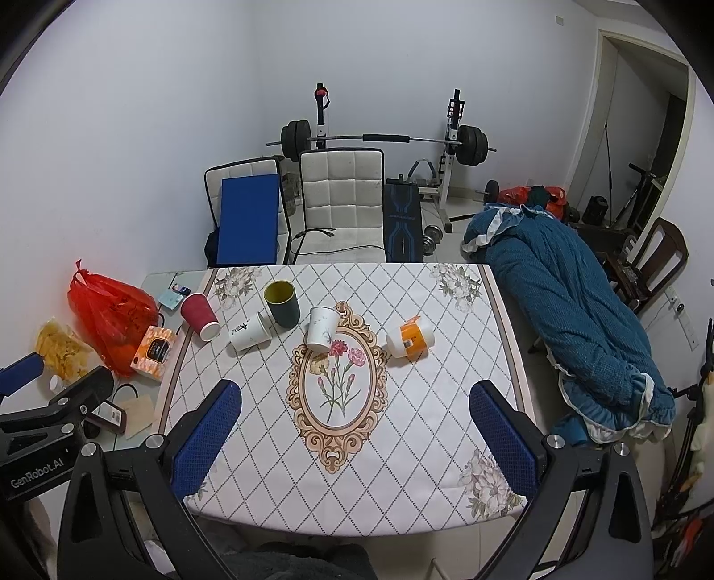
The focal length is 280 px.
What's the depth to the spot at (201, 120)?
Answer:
Approx. 1000 millimetres.
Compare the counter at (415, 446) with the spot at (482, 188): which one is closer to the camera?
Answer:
The counter at (415, 446).
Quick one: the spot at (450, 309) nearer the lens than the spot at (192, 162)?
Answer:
Yes.
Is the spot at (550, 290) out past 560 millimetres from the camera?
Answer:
Yes.
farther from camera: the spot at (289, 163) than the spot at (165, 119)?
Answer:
Yes.
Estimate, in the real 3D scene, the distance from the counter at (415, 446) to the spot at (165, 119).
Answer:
Approx. 1410 millimetres.
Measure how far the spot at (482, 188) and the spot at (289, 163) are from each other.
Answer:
Approx. 1847 millimetres.
